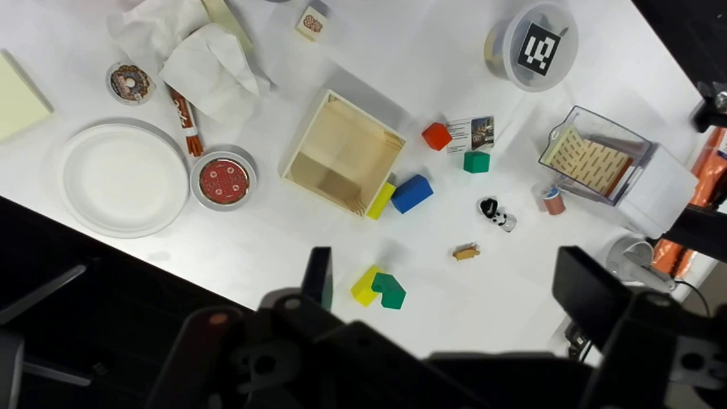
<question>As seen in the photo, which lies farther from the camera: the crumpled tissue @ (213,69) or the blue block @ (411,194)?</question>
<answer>The blue block.</answer>
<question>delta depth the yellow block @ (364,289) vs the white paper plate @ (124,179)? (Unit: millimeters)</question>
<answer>124 millimetres.</answer>
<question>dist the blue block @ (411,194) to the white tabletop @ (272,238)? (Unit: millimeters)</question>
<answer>220 millimetres.</answer>
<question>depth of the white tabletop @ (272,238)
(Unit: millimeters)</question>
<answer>625 millimetres.</answer>
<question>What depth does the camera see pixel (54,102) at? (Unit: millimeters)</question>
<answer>498 millimetres.</answer>
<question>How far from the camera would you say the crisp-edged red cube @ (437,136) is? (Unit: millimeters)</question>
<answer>622 millimetres.</answer>
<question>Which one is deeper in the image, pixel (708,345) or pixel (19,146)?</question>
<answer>Pixel (19,146).</answer>
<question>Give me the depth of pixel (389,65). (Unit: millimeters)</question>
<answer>597 millimetres.</answer>
